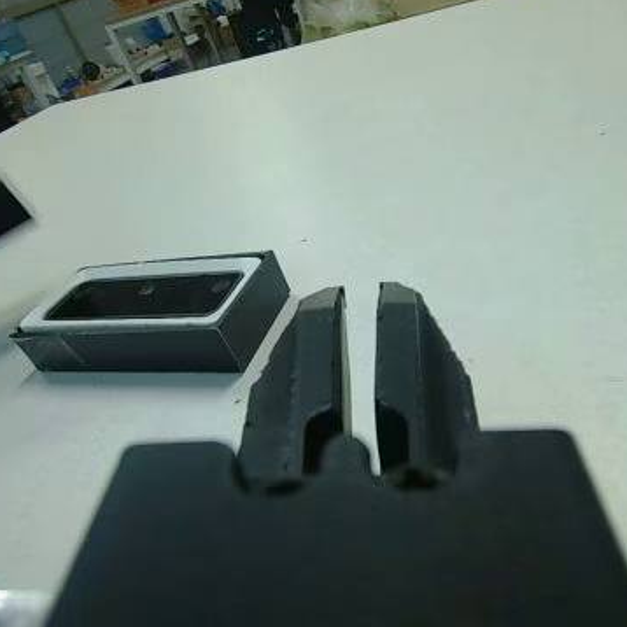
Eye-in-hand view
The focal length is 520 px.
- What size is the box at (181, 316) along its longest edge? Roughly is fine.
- around 108 millimeters
